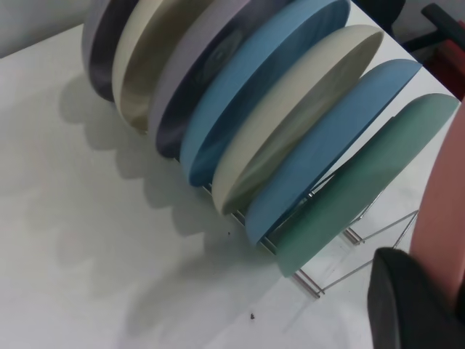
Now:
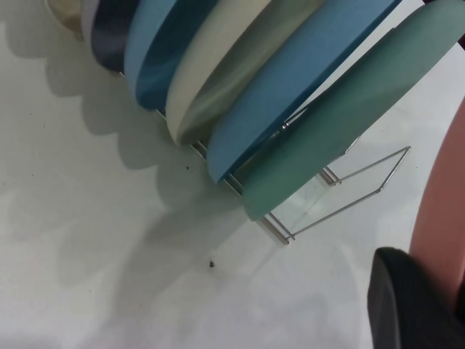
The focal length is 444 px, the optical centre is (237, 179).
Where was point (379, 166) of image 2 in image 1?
[398, 226]
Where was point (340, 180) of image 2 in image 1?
[363, 240]
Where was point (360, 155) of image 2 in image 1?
[380, 216]
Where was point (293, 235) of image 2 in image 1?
[323, 290]
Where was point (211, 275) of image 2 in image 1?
[252, 327]
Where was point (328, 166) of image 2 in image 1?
[351, 227]
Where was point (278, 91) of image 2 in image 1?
[300, 171]
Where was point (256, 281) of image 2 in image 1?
[291, 332]
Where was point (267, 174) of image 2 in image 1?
[296, 235]
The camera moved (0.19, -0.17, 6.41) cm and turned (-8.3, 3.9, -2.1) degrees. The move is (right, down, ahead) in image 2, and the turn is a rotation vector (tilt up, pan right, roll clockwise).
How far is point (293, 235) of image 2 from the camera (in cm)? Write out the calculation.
Match in image 1: (323, 290)
Lens distortion: small
Corrected for the turn = (323, 290) rotated by (8.3, -3.9, 2.1) degrees = (287, 225)
Shift in y = 225 − 235 = -10 px
Pixels from centre = 225 − 179 = 46 px
Depth = (focal length × move down − pixels from centre × move ahead) / shift = (444 × (-0.17) − 46 × 6.41) / (-10) = (-75.48 − 294.86) / (-10) = -370.34 / (-10) = 37.0 cm
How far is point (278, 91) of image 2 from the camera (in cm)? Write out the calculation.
Match in image 1: (300, 171)
Lens distortion: small
Corrected for the turn = (300, 171) rotated by (8.3, -3.9, 2.1) degrees = (271, 108)
Shift in y = 108 − 91 = 17 px
Pixels from centre = 108 − 179 = -71 px
Depth = (focal length × move down − pixels from centre × move ahead) / shift = (444 × (-0.17) − (-71) × 6.41) / 17 = (-75.48 − (-455.11)) / 17 = 379.63 / 17 = 22.3 cm
